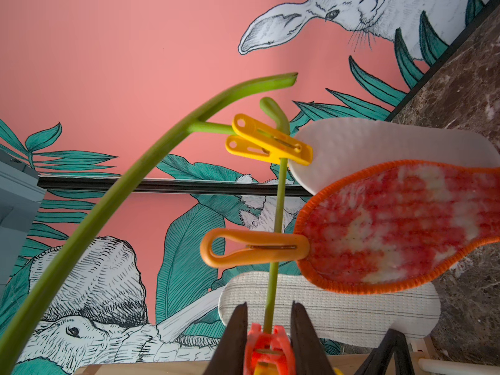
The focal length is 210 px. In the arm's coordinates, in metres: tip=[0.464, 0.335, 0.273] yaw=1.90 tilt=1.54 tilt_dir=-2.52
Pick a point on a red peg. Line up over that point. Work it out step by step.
Red peg: pixel (269, 347)
Going straight down, the gripper lands at: (267, 312)
Offset right in the picture: about -0.001 m
Offset up in the picture: about -0.012 m
Picture right, in the arm's axes = (cos(yaw), sin(yaw)) = (cos(1.90), sin(1.90)) = (-0.323, 0.946)
Picture up, in the arm's axes = (-sin(yaw), cos(yaw)) = (-0.946, -0.323)
Move = offset right * picture right + offset up * picture up = -0.001 * (-0.323, 0.946) + (-0.012) * (-0.946, -0.323) = (0.012, 0.003) m
Target = tip + move = (0.464, 0.335) + (0.012, 0.003) = (0.476, 0.338) m
Distance to move = sqrt(0.012^2 + 0.003^2) = 0.012 m
Lined up before the move (within 0.02 m)? 0.012 < 0.02, so yes
